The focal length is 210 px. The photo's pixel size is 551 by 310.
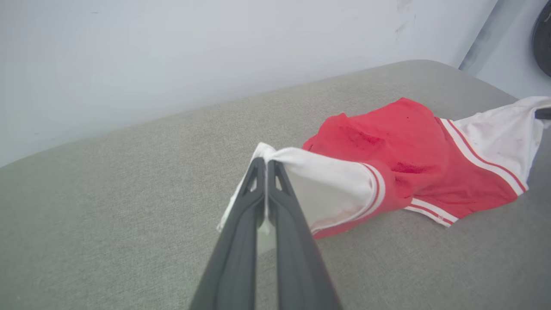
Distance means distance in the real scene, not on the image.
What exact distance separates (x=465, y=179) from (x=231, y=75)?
0.558m

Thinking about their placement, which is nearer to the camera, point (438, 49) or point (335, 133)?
point (335, 133)

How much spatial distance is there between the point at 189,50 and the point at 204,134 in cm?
28.4

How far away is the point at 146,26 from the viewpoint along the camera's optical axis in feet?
1.485

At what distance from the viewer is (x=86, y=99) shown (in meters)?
0.503

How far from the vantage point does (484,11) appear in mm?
785

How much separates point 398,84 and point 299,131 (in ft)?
0.940

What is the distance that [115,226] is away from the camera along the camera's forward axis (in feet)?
0.812

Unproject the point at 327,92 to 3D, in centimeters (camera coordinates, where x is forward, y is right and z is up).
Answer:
(44.6, 11.5, 11.8)

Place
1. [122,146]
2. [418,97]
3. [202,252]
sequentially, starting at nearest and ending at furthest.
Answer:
[202,252], [122,146], [418,97]

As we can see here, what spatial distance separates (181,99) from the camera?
592 millimetres

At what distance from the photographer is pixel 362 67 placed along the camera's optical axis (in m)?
0.754

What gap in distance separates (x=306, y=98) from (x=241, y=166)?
0.217m

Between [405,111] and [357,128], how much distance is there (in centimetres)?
11.0

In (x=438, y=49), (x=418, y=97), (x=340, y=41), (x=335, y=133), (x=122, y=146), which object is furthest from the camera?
(x=438, y=49)

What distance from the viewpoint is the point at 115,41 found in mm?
449

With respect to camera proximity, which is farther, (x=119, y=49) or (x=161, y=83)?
(x=161, y=83)

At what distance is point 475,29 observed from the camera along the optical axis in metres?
0.837

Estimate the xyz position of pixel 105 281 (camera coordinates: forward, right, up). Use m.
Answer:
(0.207, -0.173, -0.139)

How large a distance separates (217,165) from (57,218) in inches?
8.45

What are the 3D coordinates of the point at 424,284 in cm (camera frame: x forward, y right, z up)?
(20.5, 15.6, -14.1)

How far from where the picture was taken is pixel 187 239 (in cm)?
23.4

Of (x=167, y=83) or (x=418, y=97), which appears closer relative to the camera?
(x=418, y=97)
